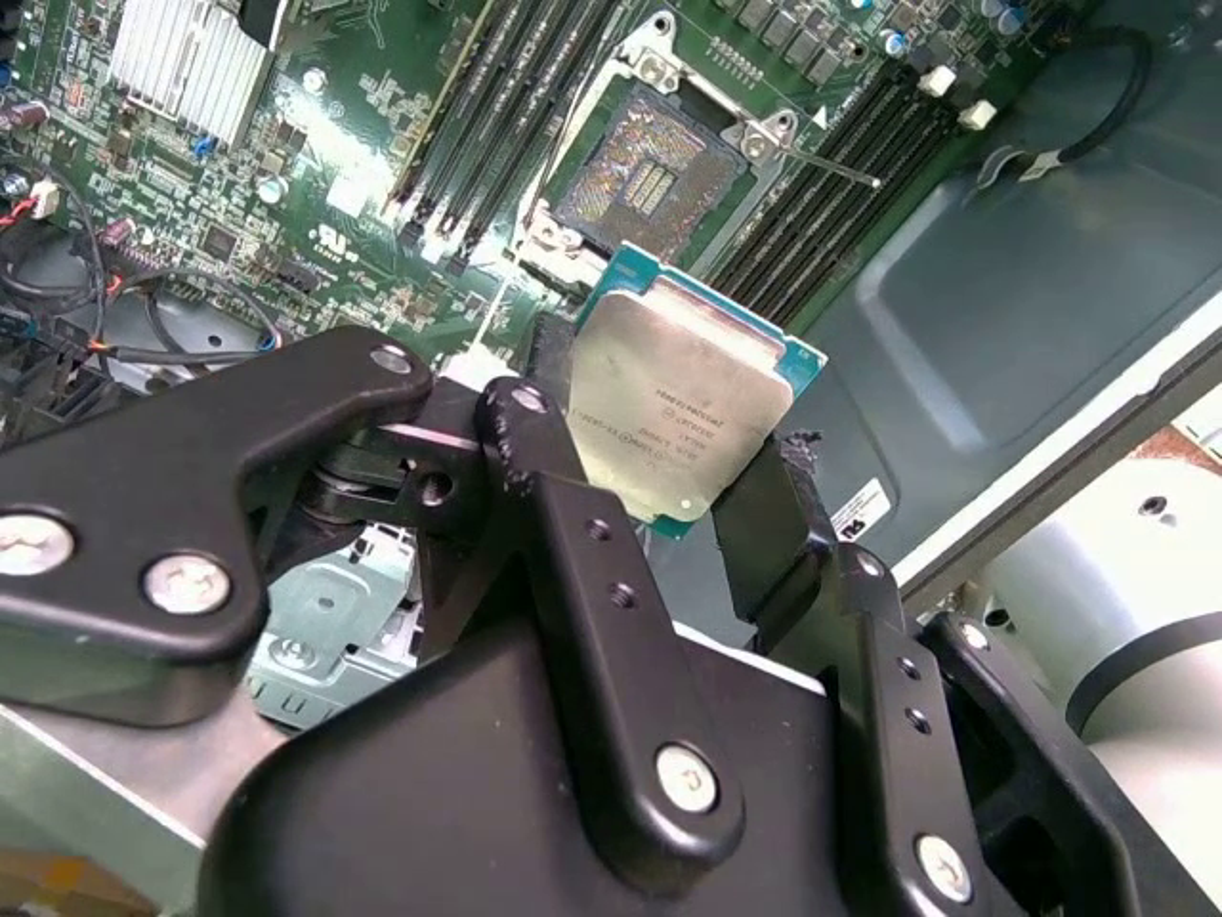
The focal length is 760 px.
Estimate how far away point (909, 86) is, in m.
0.26
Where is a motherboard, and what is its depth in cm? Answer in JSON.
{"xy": [430, 172], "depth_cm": 28.4}
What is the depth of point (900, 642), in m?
0.10
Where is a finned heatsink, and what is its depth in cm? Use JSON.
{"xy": [184, 62], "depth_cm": 25.6}
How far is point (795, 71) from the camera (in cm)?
26.5
